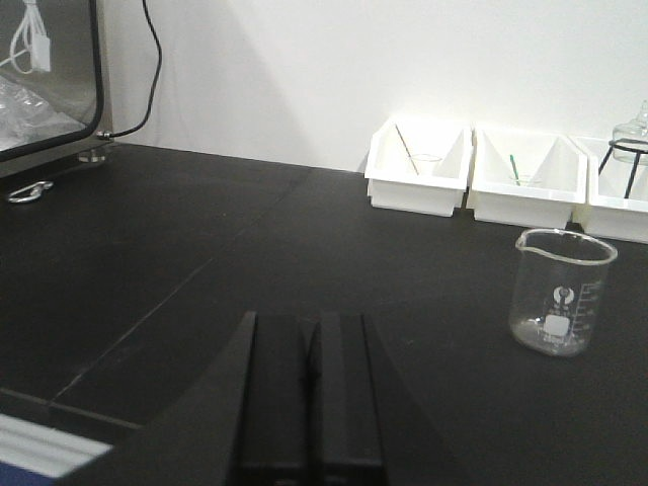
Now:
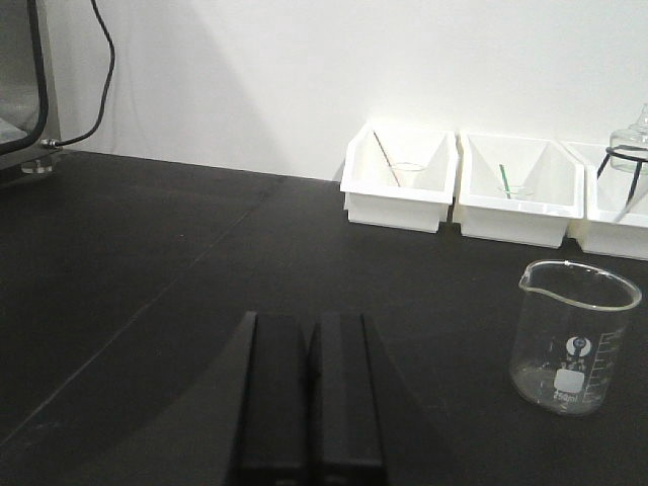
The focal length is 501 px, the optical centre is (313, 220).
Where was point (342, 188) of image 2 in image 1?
[366, 176]
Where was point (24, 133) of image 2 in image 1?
[83, 125]
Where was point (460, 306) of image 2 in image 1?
[469, 275]
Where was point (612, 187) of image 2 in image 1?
[615, 177]
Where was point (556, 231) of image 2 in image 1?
[560, 215]
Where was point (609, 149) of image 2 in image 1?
[611, 142]
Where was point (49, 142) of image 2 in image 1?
[103, 133]
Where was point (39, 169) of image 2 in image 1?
[94, 158]
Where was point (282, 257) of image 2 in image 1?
[313, 234]
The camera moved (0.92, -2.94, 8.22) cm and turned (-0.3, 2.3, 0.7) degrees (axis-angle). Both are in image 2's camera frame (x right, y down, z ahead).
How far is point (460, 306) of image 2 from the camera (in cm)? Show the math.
Same point in image 1: (469, 275)
Lens distortion: small
With the camera's turn undone = (469, 275) rotated by (0.3, -2.3, -0.7) degrees = (448, 270)
Disparity in y = 270 − 306 = -36 px
Pixels from centre = 270 − 220 = 50 px
Depth = (focal length × move down − pixels from centre × move ahead) ÷ disparity = (501 × (-2.94) − 50 × 8.22) ÷ (-36) = (-1472.94 − 411) ÷ (-36) = -1883.94 ÷ (-36) = 52.3 cm
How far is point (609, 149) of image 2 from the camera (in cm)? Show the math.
Same point in image 1: (611, 142)
Lens distortion: small
With the camera's turn undone = (611, 142) rotated by (0.3, -2.3, -0.7) degrees = (584, 138)
Disparity in x = 584 − 609 = -25 px
Pixels from centre = 584 − 313 = 271 px
Depth = (focal length × move right − pixels from centre × move ahead) ÷ disparity = (501 × 0.92 − 271 × 8.22) ÷ (-25) = (460.92 − 2227.62) ÷ (-25) = -1766.7 ÷ (-25) = 70.7 cm
